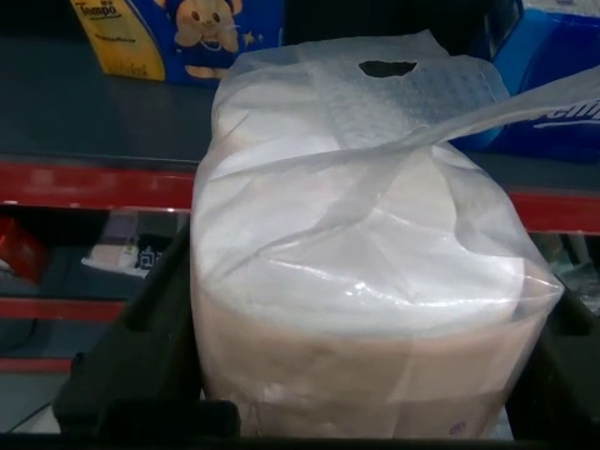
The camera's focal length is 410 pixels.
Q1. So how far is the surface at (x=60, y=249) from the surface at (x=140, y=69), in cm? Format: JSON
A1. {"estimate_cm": 50.2}

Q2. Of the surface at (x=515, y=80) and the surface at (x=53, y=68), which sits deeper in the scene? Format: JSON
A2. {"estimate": "surface at (x=53, y=68)"}

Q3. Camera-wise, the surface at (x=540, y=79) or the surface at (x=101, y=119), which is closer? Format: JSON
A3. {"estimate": "surface at (x=540, y=79)"}

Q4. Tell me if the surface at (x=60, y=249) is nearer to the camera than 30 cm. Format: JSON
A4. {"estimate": false}

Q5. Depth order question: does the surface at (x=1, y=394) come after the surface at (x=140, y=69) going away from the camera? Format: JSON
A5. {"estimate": true}

